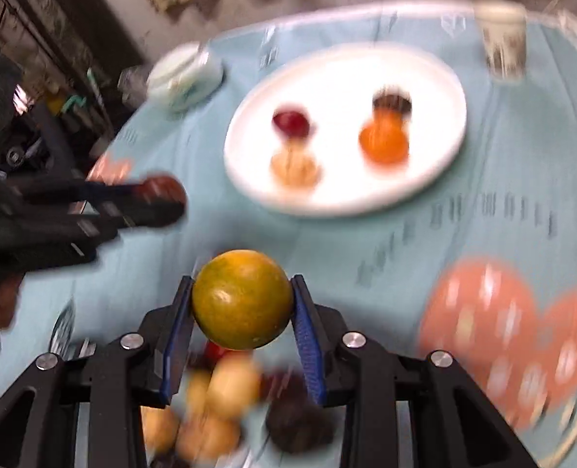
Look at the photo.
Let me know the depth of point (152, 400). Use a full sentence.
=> In this image, the depth of point (152, 400) is roughly 2.5 inches.
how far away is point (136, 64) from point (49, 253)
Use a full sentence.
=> The actual distance between point (49, 253) and point (136, 64) is close to 67.1 inches.
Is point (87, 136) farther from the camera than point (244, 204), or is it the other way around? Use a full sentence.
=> For point (87, 136) versus point (244, 204), the deeper object is point (87, 136).
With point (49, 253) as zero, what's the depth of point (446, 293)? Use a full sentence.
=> The camera's distance to point (446, 293) is greater than its distance to point (49, 253) by 3.4 inches.
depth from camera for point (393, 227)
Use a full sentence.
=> The range from the camera to point (393, 227) is 8.8 inches.
